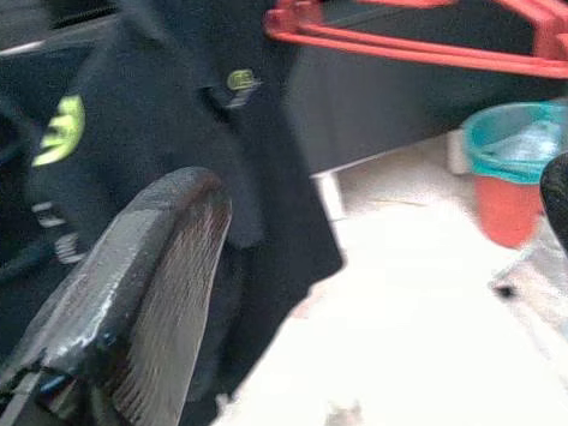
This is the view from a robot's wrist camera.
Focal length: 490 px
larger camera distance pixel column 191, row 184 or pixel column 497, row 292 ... Pixel column 497, row 292
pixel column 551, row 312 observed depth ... 93.7 cm
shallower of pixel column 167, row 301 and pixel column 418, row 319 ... Pixel column 167, row 301
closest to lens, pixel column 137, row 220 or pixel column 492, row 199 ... Pixel column 137, row 220
